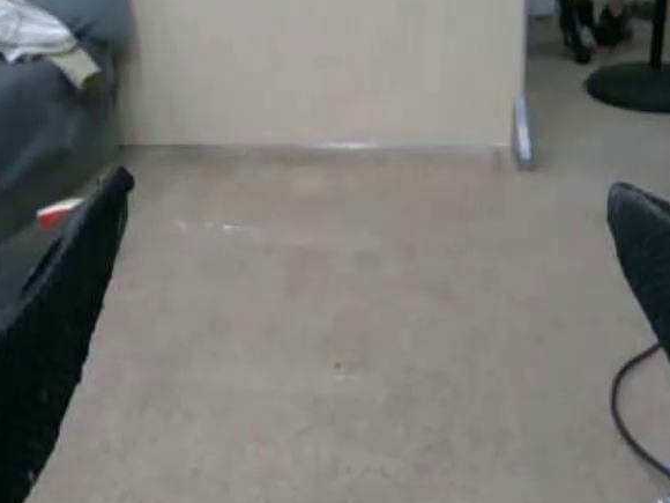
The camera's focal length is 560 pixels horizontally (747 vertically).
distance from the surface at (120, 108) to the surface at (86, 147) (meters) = 0.23
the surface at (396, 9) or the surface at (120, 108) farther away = surface at (120, 108)
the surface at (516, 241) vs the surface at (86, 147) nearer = surface at (516, 241)
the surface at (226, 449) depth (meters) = 0.74
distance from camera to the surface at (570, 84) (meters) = 1.90
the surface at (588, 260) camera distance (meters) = 1.04
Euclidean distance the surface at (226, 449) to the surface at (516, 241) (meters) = 0.65
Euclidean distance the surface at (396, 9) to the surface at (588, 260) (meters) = 0.68
